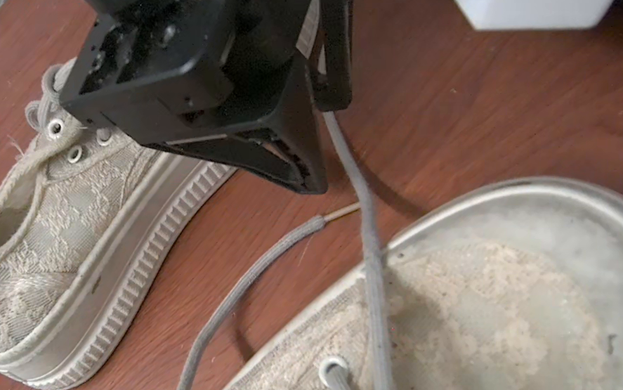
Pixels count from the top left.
the foreground shoe at (512, 319) z-depth: 13.2 cm
the spot at pixel (72, 259)–the foreground shoe at (512, 319) distance: 16.6 cm
distant one of the spot at pixel (617, 165), the spot at pixel (560, 358): the spot at pixel (617, 165)
d(the spot at pixel (194, 206), the spot at pixel (241, 214)): 2.5 cm
camera distance the spot at pixel (194, 206) minus the spot at pixel (72, 259): 4.0 cm
foreground pick, the spot at pixel (371, 341) vs the spot at pixel (241, 214): the spot at pixel (371, 341)
measured distance the spot at pixel (617, 165) to the spot at pixel (560, 358): 8.5 cm
depth of the spot at pixel (484, 325): 13.4 cm
